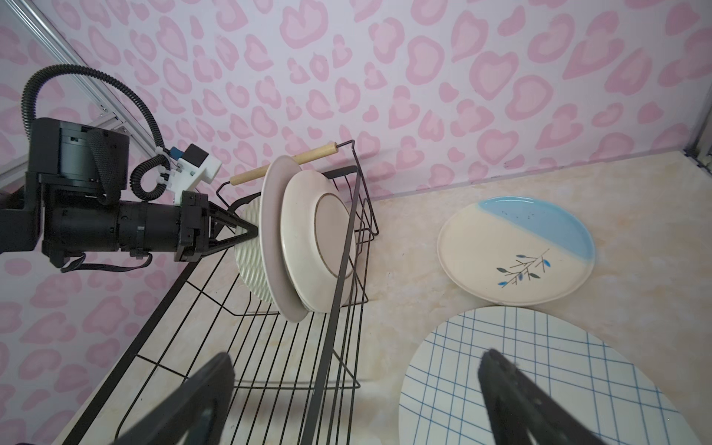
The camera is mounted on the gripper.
> Estimate how far the gridded plate at [604, 391] sits to the left or right of the gripper tips. A rough figure will do.
0.26 metres right
> Quick one: lateral offset from the jaws to the cream plate at [315, 212]? A rough figure will do.
0.05 metres left
> What is the forward (approach-axis) distance from the jaw tips to the cream plate at [315, 212]? A rough figure will do.
About 0.26 metres
